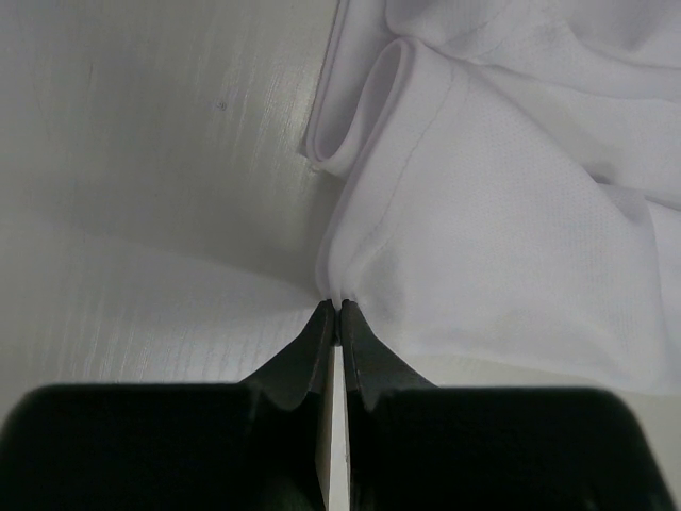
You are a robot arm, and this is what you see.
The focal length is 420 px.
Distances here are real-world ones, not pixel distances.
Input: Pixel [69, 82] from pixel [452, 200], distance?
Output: I get 4.6 in.
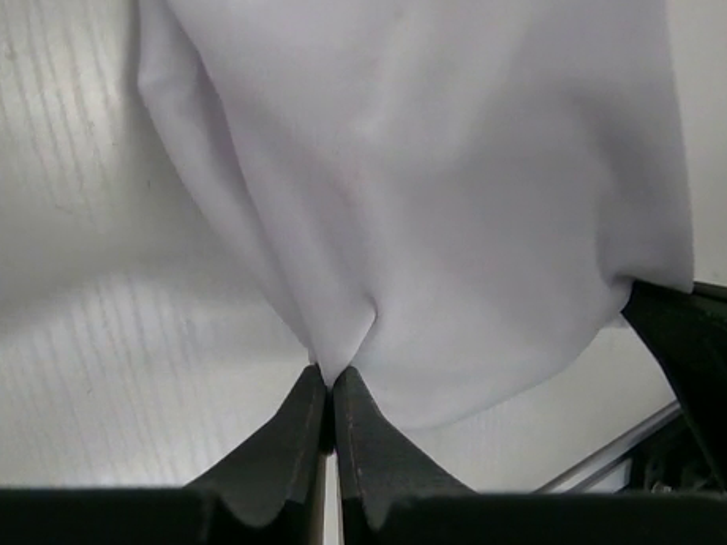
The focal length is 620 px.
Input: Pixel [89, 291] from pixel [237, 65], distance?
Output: I get 3.1 in.
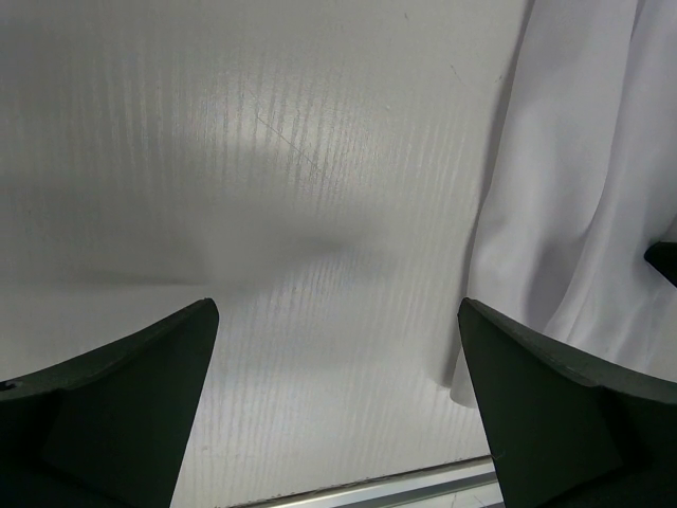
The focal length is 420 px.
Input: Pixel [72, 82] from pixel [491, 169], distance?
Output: I get 6.4 in.
